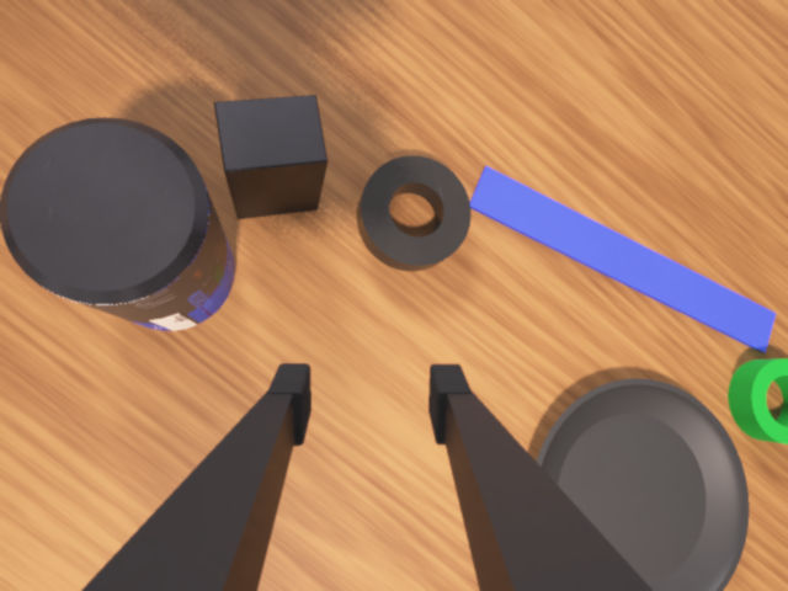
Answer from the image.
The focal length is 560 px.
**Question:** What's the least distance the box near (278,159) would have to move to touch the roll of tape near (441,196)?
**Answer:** Approximately 2.3cm

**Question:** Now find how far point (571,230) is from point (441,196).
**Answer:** Approximately 9.2cm

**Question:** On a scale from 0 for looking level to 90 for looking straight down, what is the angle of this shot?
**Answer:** Approximately 76 deg

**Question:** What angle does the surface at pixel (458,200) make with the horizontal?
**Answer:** Approximately 0 deg

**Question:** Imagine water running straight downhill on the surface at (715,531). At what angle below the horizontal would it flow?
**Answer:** Approximately 24 deg

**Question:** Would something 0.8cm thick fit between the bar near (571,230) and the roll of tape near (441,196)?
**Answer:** Nope

